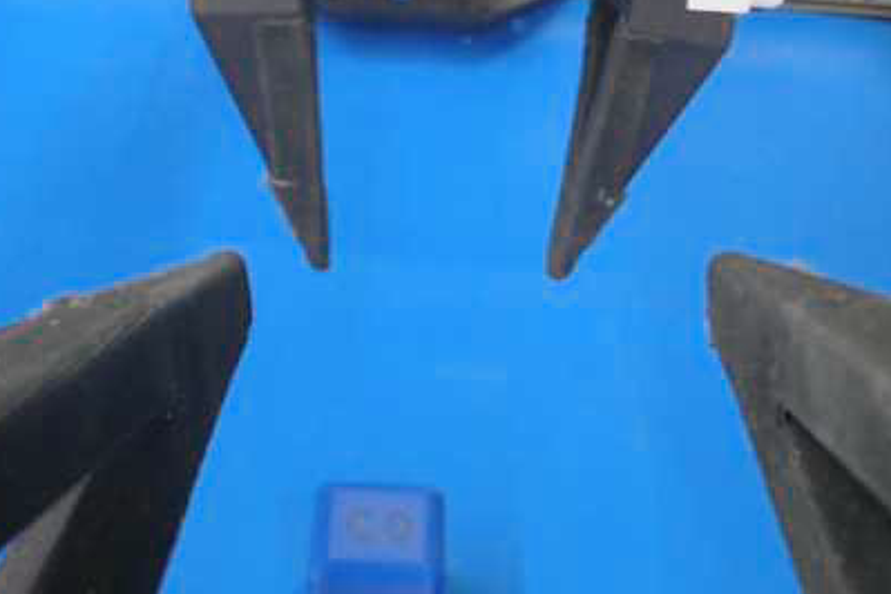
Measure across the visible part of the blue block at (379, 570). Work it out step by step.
True size ≈ 3.8 cm
Edges: (311, 570), (443, 570)
Apparent size = 443 - 311 = 132 px
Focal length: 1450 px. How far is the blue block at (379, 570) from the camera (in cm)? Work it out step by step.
Distance = focal length · true size / apparent size = 1450 · 3.8 / 132 = 41.7 cm
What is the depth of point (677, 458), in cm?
53.9
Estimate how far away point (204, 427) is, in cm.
14.3
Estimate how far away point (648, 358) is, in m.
0.58
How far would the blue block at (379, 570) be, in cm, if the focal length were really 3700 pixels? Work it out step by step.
Distance = focal length · true size / apparent size = 3700 · 3.8 / 132 = 106.5 cm
